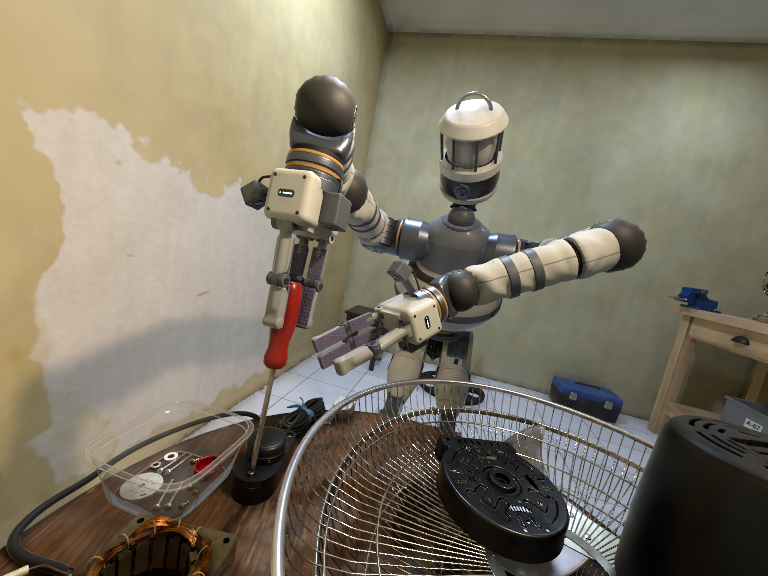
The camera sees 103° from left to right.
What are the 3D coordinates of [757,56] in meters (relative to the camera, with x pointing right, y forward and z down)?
(2.383, 1.963, -1.477)

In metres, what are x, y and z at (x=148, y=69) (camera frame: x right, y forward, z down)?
(-0.645, 0.842, -0.598)

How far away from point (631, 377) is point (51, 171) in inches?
125.40

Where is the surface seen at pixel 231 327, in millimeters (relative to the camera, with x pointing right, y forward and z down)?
(-690, 1393, 179)

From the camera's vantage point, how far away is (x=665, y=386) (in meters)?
2.070

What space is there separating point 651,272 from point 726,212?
57.2 centimetres

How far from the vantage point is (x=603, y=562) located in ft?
0.902

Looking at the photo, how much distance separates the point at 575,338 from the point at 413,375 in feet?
6.439

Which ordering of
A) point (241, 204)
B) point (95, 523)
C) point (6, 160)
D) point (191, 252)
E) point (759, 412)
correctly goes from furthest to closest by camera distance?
point (759, 412) → point (241, 204) → point (191, 252) → point (6, 160) → point (95, 523)

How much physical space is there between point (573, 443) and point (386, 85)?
112.95 inches

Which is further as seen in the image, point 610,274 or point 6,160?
point 610,274

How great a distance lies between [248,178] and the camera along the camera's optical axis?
1.299m

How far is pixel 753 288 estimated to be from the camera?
207.4cm

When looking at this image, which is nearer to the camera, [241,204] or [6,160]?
[6,160]

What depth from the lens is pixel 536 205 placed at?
2.339 m

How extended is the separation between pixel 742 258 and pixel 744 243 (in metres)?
0.100

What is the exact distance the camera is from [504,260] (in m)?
0.485

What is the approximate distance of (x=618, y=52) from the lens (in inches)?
83.96

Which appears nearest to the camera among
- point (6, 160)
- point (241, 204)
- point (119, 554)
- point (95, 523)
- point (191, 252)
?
point (119, 554)

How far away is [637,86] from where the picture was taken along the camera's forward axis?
6.970 ft

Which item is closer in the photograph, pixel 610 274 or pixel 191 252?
pixel 191 252

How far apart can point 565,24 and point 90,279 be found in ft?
9.726

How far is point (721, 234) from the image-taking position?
6.852 ft
